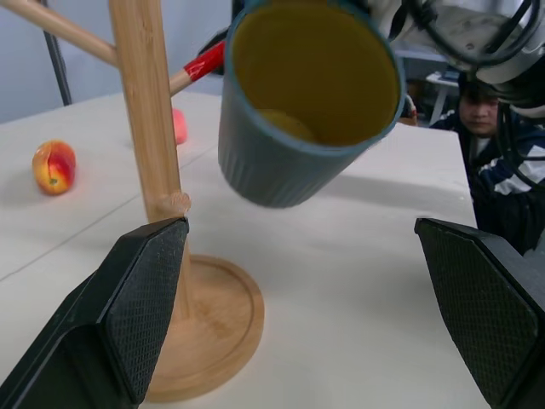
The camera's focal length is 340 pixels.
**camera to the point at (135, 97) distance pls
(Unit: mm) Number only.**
161

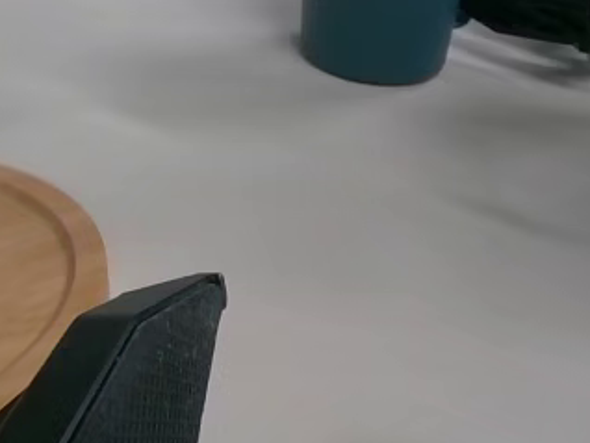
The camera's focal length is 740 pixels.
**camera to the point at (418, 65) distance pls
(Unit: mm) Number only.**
354

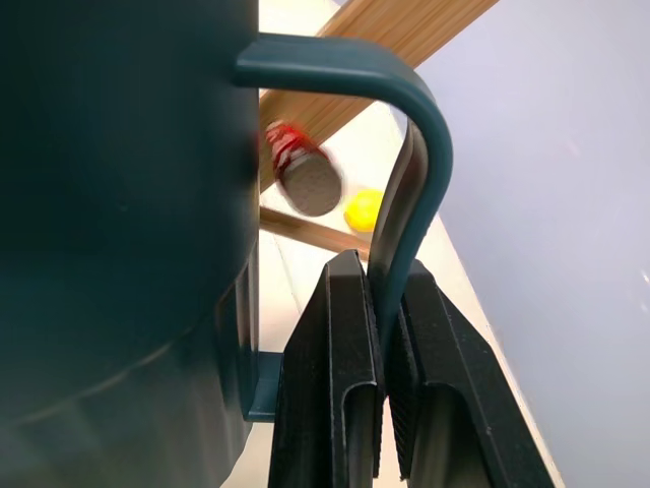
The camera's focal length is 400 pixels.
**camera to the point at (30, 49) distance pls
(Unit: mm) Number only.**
42

